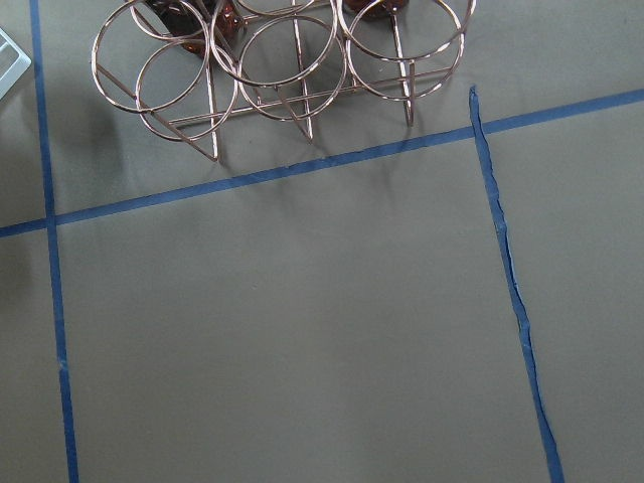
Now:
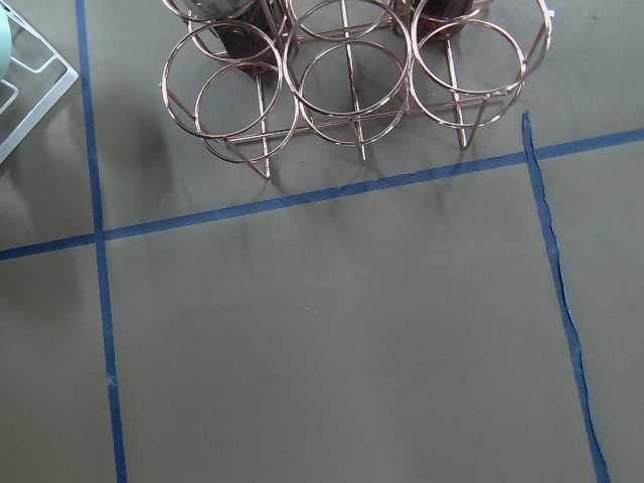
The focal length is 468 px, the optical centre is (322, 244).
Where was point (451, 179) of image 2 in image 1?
[398, 156]
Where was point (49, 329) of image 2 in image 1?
[2, 315]
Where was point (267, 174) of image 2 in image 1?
[214, 155]
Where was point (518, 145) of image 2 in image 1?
[466, 120]
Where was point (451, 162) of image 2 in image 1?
[398, 139]
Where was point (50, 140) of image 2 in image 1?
[4, 126]
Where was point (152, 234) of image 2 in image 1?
[102, 218]
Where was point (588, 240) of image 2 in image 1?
[536, 215]
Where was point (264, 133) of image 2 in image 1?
[212, 113]
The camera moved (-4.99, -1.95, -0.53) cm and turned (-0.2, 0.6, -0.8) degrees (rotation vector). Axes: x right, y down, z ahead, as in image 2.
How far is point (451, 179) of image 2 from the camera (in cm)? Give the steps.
Match in image 1: (398, 156)
Lens distortion: small
With the camera's turn undone = (398, 156) rotated by (0.2, -0.6, 0.8) degrees = (394, 155)
Disparity in x = 394 - 451 = -57 px
Pixels from centre = 394 - 322 = 72 px
Depth = (focal length * move right - pixels from centre * move ahead) / disparity = (468 * (-4.99) - 72 * (-0.53)) / (-57) = (-2335.32 - (-38.16)) / (-57) = -2297.16 / (-57) = 40.3 cm
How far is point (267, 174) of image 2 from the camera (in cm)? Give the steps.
Match in image 1: (214, 155)
Lens distortion: small
With the camera's turn undone = (214, 155) rotated by (0.2, -0.6, 0.8) degrees = (210, 152)
Disparity in x = 210 - 267 = -57 px
Pixels from centre = 210 - 322 = -112 px
Depth = (focal length * move right - pixels from centre * move ahead) / disparity = (468 * (-4.99) - (-112) * (-0.53)) / (-57) = (-2335.32 - 59.36) / (-57) = -2394.68 / (-57) = 42.0 cm
